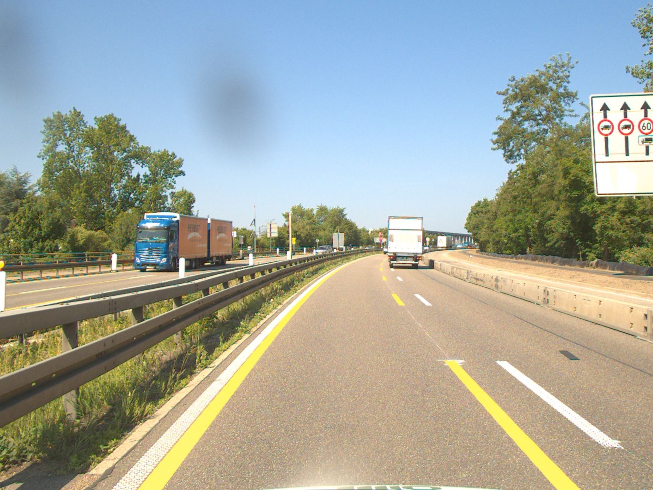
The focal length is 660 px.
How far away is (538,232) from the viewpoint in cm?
5433

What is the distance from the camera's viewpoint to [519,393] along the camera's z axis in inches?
275

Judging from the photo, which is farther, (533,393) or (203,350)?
(203,350)

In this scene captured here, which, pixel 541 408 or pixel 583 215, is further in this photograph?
pixel 583 215

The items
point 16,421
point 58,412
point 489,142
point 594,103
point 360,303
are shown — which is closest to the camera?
point 16,421

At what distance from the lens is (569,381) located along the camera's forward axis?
7546 millimetres

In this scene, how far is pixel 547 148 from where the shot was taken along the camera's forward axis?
51736mm

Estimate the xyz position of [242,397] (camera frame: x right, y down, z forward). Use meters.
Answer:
(-0.88, 1.52, 6.93)

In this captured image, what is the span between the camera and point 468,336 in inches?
451

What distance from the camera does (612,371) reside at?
8214 mm

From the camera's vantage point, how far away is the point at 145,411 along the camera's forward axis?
5.90 metres

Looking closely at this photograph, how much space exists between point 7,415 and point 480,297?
17.6 m

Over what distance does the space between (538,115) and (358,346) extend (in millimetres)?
47781

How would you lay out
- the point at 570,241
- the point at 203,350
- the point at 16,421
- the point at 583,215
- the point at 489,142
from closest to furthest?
the point at 16,421
the point at 203,350
the point at 583,215
the point at 570,241
the point at 489,142

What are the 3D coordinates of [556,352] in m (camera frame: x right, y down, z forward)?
(3.43, 1.53, 9.69)

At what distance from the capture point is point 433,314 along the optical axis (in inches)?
597

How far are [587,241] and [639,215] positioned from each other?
3977mm

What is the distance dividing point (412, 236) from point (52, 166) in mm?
54896

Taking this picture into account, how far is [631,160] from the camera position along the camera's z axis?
92.0 feet

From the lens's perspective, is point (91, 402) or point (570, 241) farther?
point (570, 241)

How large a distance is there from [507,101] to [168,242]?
94.8 ft

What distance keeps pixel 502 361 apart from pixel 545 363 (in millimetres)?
575

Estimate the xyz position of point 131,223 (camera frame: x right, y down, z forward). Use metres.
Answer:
(-22.90, -2.47, 78.63)
